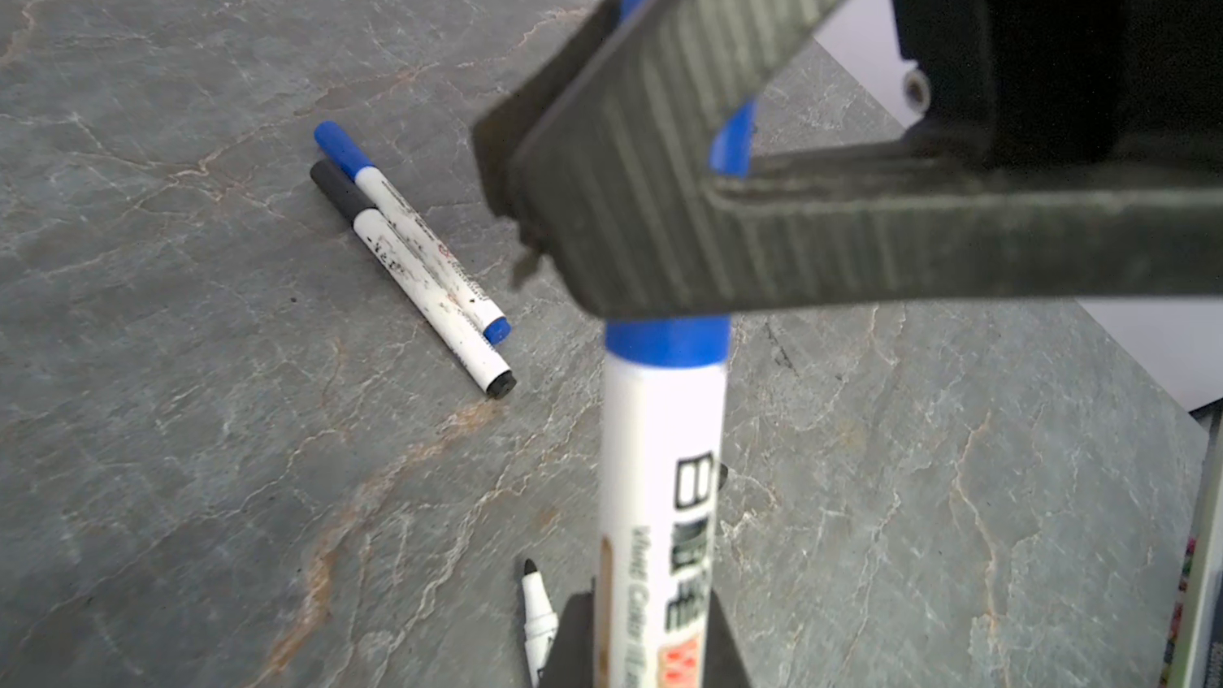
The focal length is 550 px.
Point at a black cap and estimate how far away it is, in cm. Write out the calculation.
Position in the image: (344, 193)
Edge pixels: (315, 162), (360, 212)
Span in pixels = sqrt((360 - 315)^2 + (212 - 162)^2) = 67 px
Actual span: about 3.2 cm
Depth = focal length * actual span / span in pixels = 550 * 3.2 / 67 = 26.3 cm
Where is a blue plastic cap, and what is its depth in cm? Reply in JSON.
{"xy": [338, 146], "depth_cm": 26.9}
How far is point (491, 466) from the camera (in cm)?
22.4
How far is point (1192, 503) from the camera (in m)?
0.393
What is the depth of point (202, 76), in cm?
27.5
